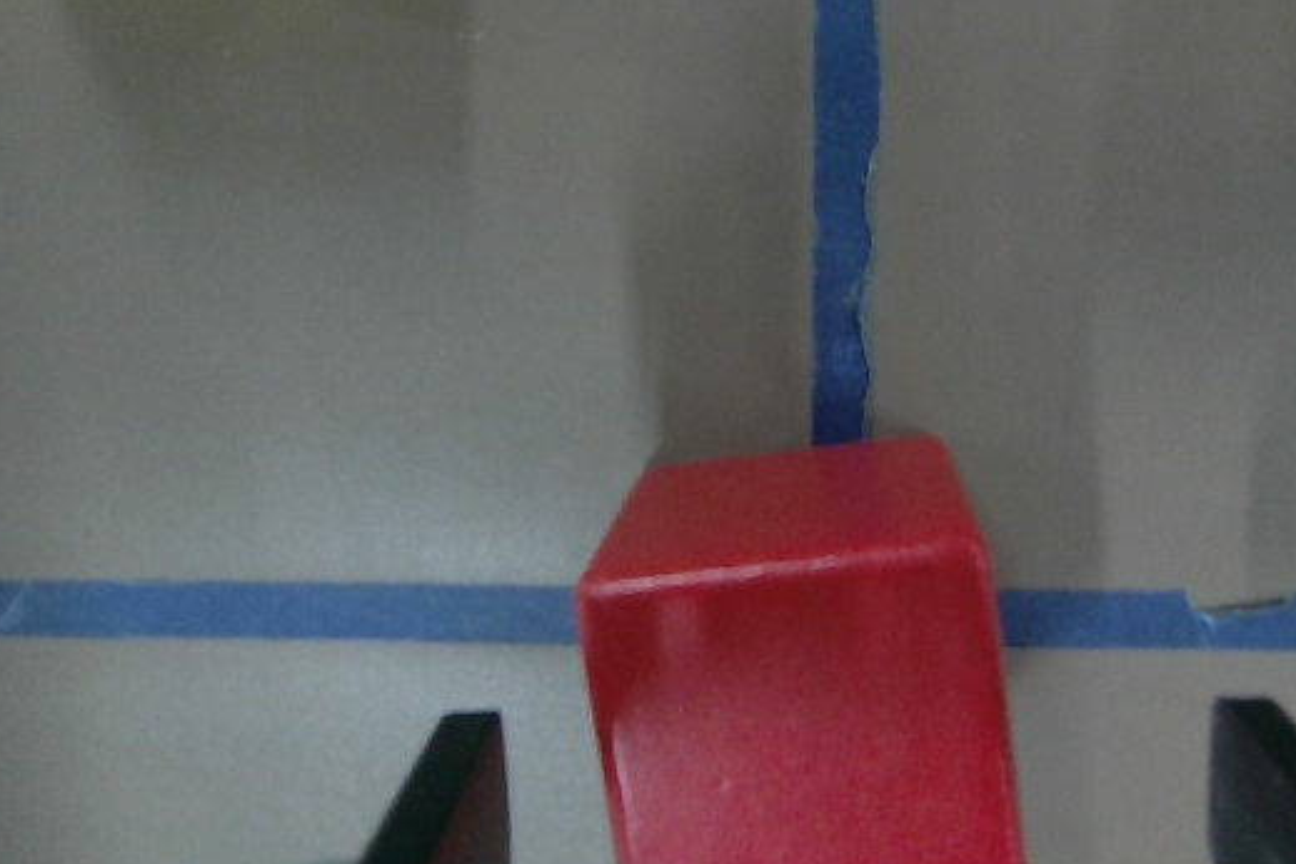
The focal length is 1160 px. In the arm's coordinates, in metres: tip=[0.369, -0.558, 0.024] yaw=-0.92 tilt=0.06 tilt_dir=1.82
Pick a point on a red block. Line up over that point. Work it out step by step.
Red block: pixel (790, 610)
Spot straight below the gripper: (849, 730)
Offset right in the image: about -0.006 m
Offset up in the image: about 0.025 m
Image right, in the arm's axes = (cos(yaw), sin(yaw)) = (cos(-0.92), sin(-0.92)) = (0.606, -0.796)
Image up, in the arm's axes = (-sin(yaw), cos(yaw)) = (0.796, 0.606)
Move = offset right * image right + offset up * image up = -0.006 * (0.606, -0.796) + 0.025 * (0.796, 0.606) = (0.016, 0.020) m
Goal = tip + move = (0.369, -0.558) + (0.016, 0.020) = (0.385, -0.538) m
Distance to move = sqrt(0.016^2 + 0.020^2) = 0.026 m
Lined up before moving (within 0.02 m)? 0.026 >= 0.02, so no
